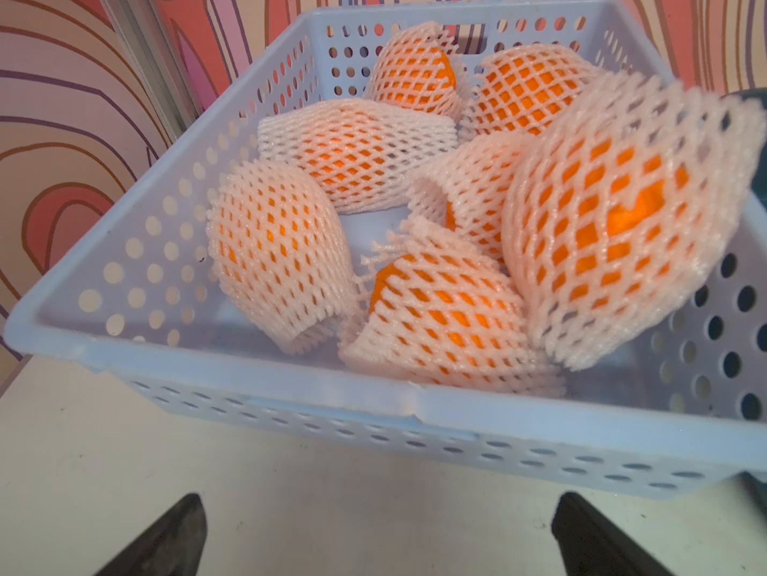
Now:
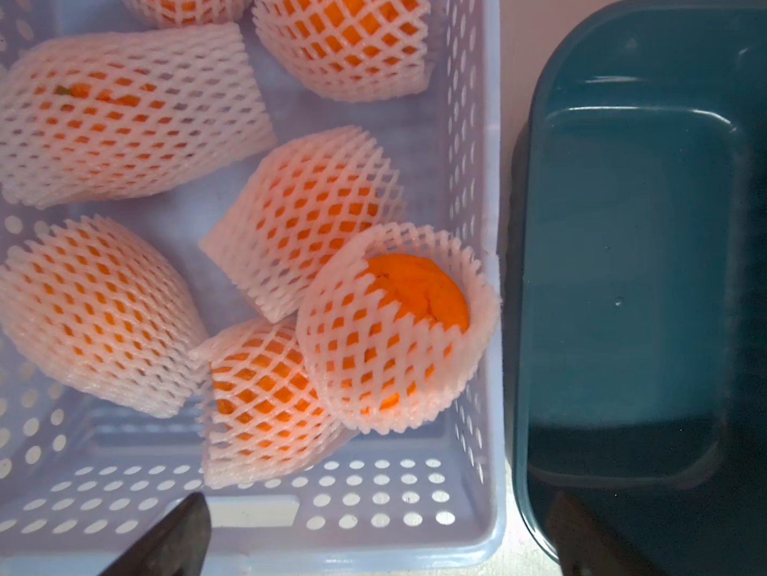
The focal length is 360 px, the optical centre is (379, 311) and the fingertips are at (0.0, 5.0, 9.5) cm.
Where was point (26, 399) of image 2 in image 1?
[170, 293]
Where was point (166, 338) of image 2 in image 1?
[326, 276]
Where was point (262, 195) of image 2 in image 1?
[476, 151]
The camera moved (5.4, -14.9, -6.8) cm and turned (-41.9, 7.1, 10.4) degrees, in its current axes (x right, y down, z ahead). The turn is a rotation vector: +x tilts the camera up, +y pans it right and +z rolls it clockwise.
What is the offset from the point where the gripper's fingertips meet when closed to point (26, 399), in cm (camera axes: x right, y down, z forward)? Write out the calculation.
In image 1: (170, 293)
Lens distortion: small
Without the rotation = (170, 293) rotated by (41.9, -7.1, -10.4) degrees = (-20, 9)
Shift in y = 9 - 399 = -390 px
Pixels from centre = 9 - 311 = -302 px
Depth = (focal length * move down - pixels from centre * move ahead) / shift = (360 * (-14.9) - (-302) * (-6.8)) / (-390) = (-5364 - 2053.6) / (-390) = -7417.6 / (-390) = 19.0 cm
Right of the camera: about -18.7 cm
Down from the camera: about 4.4 cm
Offset = (right, down, depth) - fingertips = (-18.7, 4.4, 19.0) - (0.0, 5.0, 9.5) = (-18.7, -0.6, 9.5) cm
Would closing now pinch that exact spot? no
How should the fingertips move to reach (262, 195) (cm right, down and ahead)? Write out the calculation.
In image 1: (476, 151)
Lens distortion: small
Without the rotation = (476, 151) rotated by (41.9, -7.1, -10.4) degrees = (406, -511)
Shift in y = -511 - 195 = -706 px
Pixels from centre = -511 - 311 = -822 px
Depth = (focal length * move down - pixels from centre * move ahead) / shift = (360 * (-14.9) - (-822) * (-6.8)) / (-706) = (-5364 - 5589.6) / (-706) = -10953.6 / (-706) = 15.5 cm
Right of the camera: about -5.1 cm
Down from the camera: about -4.7 cm
Offset = (right, down, depth) - fingertips = (-5.1, -4.7, 15.5) - (0.0, 5.0, 9.5) = (-5.1, -9.7, 6.0) cm
Would closing now pinch that exact spot? no
